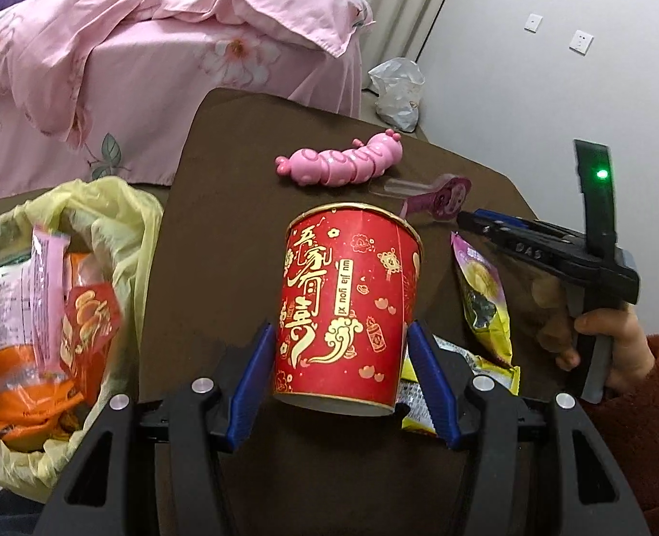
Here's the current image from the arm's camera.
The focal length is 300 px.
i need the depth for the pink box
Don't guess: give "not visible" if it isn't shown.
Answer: not visible
Of the yellow trash bag and the spot at pixel [420, 55], which sits deeper in the scene? Don't guess: give "not visible" if it isn't shown.
Answer: the spot at pixel [420, 55]
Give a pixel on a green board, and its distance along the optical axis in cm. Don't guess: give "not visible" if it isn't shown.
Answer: not visible
Where in the image can you see the red paper cup? Don't guess: give "not visible" if it isn't shown.
Answer: [346, 306]
Note to self: check how much farther the spot at pixel [443, 54] is from the camera than the spot at pixel [242, 422].
Answer: 128.4 cm
